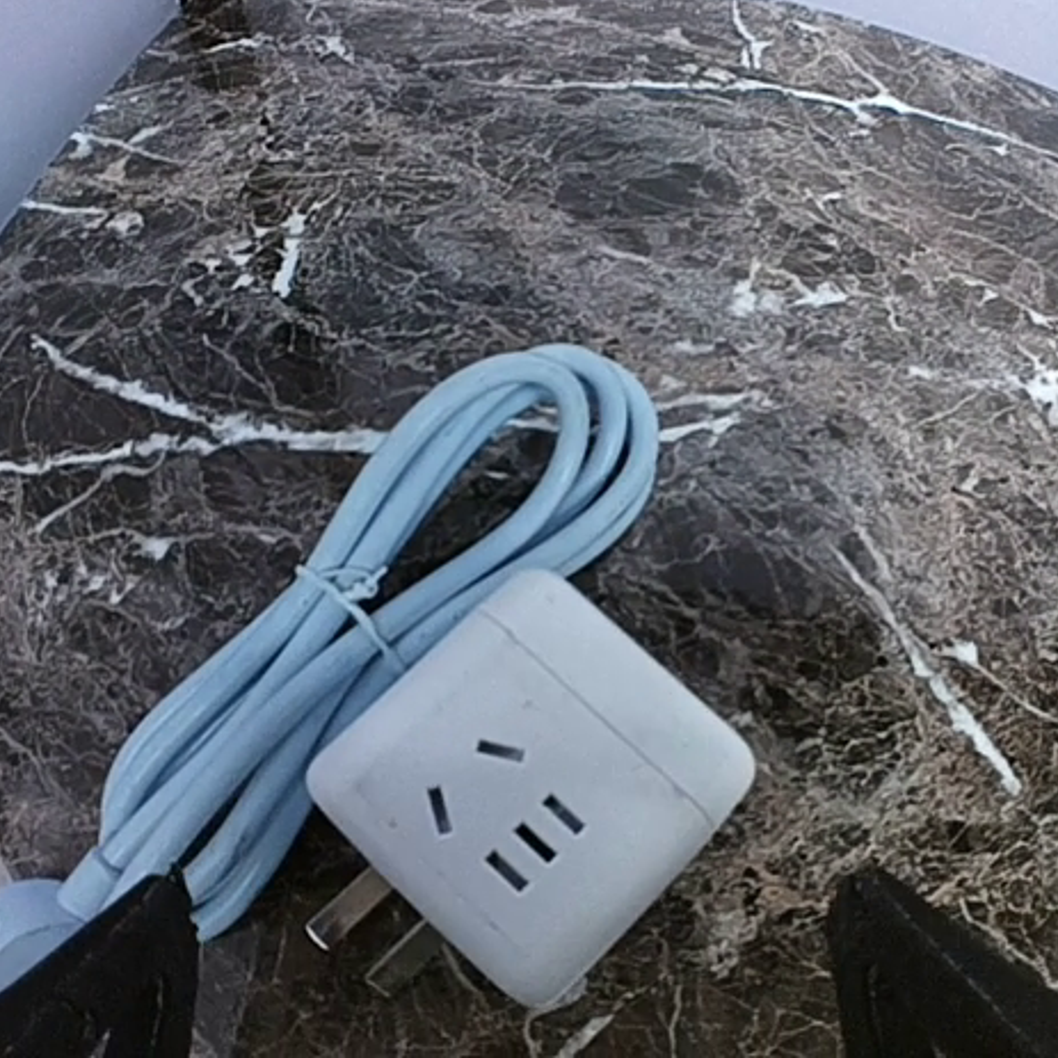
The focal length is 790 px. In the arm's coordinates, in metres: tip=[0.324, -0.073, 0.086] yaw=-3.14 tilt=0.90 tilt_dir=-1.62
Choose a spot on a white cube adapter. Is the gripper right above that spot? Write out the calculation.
White cube adapter: at (538, 778)
Where the gripper would land: (517, 923)
Offset right in the image ≈ 0.003 m
Offset up in the image ≈ 0.024 m
Image right, in the arm's axes = (cos(yaw), sin(yaw)) = (cos(-3.14), sin(-3.14)) = (-1.000, -0.002)
Image up, in the arm's axes = (-sin(yaw), cos(yaw)) = (0.002, -1.000)
Move = offset right × image right + offset up × image up = 0.003 × (-1.000, -0.002) + 0.024 × (0.002, -1.000) = (-0.003, -0.024) m
Target = tip + move = (0.324, -0.073) + (-0.003, -0.024) = (0.321, -0.097) m
Distance to move = √((-0.003)² + (-0.024)²) = 0.024 m
Lined up (within 0.02 m)? 0.024 ≥ 0.02, so no
